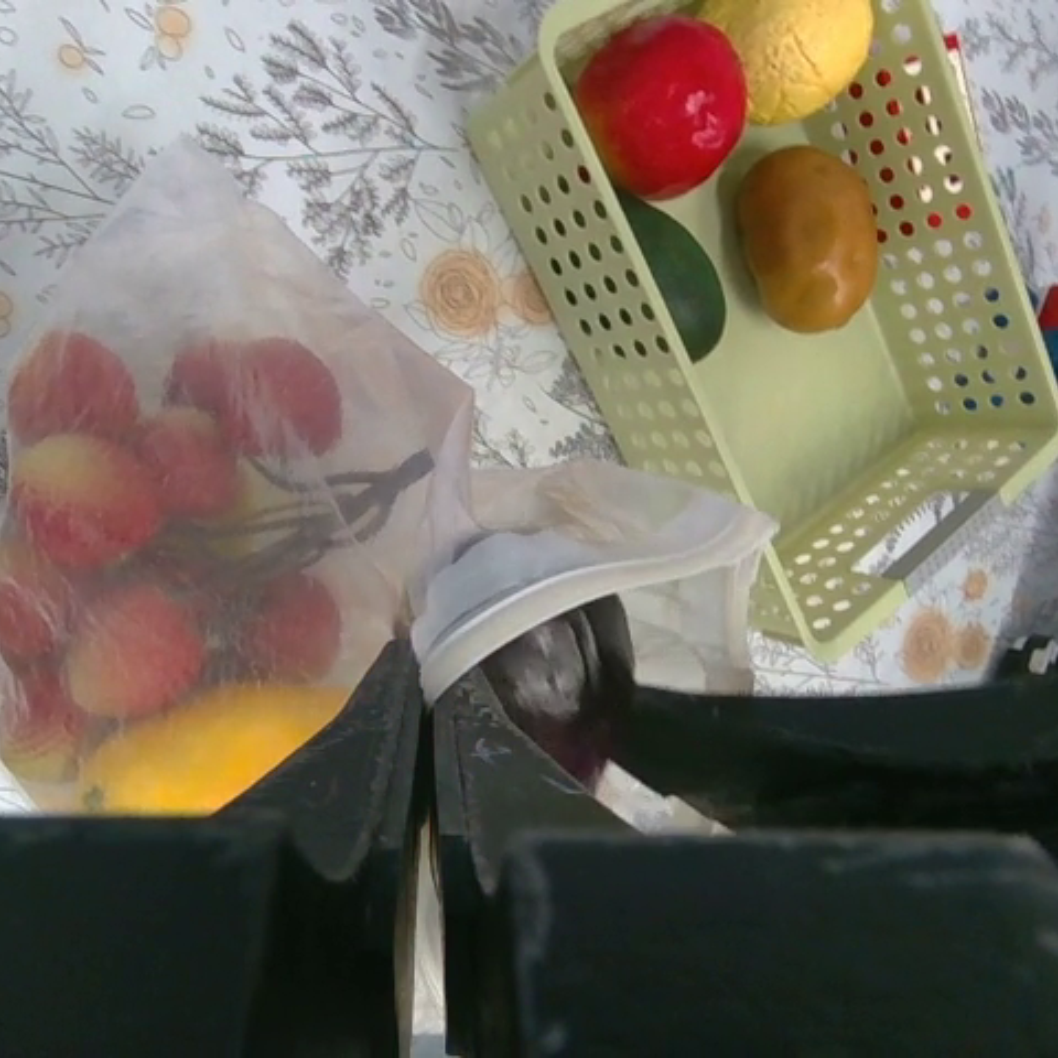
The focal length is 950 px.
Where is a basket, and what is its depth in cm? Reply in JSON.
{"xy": [867, 419], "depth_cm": 53.5}
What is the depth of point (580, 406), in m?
0.458
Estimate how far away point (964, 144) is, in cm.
44.6
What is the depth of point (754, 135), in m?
0.488
